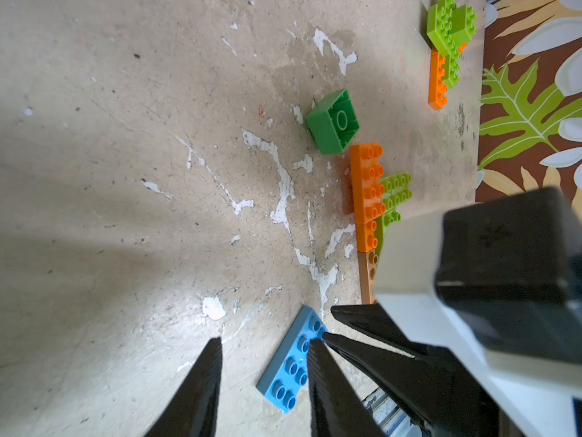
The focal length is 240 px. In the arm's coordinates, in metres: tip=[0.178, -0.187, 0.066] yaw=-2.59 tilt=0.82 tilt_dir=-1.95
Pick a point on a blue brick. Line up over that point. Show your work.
Blue brick: at (283, 378)
Where the gripper would land: (202, 309)
Error right in the picture ≈ 0.056 m
Error up in the picture ≈ -0.057 m
Picture right, in the arm's axes = (cos(yaw), sin(yaw)) = (cos(-2.59), sin(-2.59)) = (-0.852, -0.524)
Picture up, in the arm's axes = (-sin(yaw), cos(yaw)) = (0.524, -0.852)
Move = error right × picture right + error up × picture up = 0.056 × (-0.852, -0.524) + (-0.057) × (0.524, -0.852) = (-0.078, 0.019) m
Target = tip + move = (0.178, -0.187) + (-0.078, 0.019) = (0.100, -0.168) m
Length of the move = √((-0.078)² + 0.019²) = 0.080 m
Lined up before moving (within 0.02 m)? 0.080 ≥ 0.02, so no
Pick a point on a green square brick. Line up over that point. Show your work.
Green square brick: at (332, 120)
Where the gripper would land: (202, 309)
Error right in the picture ≈ 0.091 m
Error up in the picture ≈ 0.113 m
Picture right, in the arm's axes = (cos(yaw), sin(yaw)) = (cos(-2.59), sin(-2.59)) = (-0.852, -0.524)
Picture up, in the arm's axes = (-sin(yaw), cos(yaw)) = (0.524, -0.852)
Move = error right × picture right + error up × picture up = 0.091 × (-0.852, -0.524) + 0.113 × (0.524, -0.852) = (-0.018, -0.144) m
Target = tip + move = (0.178, -0.187) + (-0.018, -0.144) = (0.160, -0.331) m
Length of the move = √((-0.018)² + (-0.144)²) = 0.145 m
Lined up before moving (within 0.02 m)? 0.145 ≥ 0.02, so no
